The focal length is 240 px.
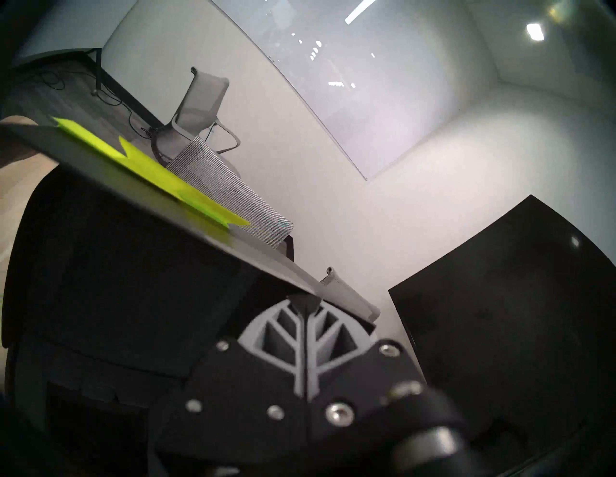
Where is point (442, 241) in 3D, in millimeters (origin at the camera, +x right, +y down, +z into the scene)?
(872, 30, 1436)

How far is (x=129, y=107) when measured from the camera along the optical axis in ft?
6.061

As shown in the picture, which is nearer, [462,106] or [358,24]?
[358,24]

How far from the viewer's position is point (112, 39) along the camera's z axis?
144.5 cm

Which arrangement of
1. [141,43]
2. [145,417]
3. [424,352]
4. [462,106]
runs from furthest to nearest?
[462,106] → [141,43] → [424,352] → [145,417]

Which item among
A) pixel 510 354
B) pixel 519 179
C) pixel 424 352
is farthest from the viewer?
pixel 519 179

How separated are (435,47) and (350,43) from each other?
795mm

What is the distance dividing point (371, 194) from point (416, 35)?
4.916 ft

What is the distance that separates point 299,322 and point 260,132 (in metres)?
2.314

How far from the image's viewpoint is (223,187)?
739 millimetres

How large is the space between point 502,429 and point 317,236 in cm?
215.2

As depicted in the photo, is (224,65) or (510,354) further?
(224,65)

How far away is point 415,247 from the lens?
1.559m

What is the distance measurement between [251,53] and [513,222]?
2.203 m

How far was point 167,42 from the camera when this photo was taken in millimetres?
1591

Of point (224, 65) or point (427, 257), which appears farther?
point (224, 65)

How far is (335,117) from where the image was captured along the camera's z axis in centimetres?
210.4

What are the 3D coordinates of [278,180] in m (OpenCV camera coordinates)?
(-0.287, -0.588, 2.422)

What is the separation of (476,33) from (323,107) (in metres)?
1.666

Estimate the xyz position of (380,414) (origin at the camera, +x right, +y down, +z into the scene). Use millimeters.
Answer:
(18, 42, 50)

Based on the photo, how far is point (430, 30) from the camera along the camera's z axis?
1.677m

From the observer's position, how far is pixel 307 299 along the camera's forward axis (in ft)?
0.355

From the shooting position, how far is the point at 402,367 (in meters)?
0.066
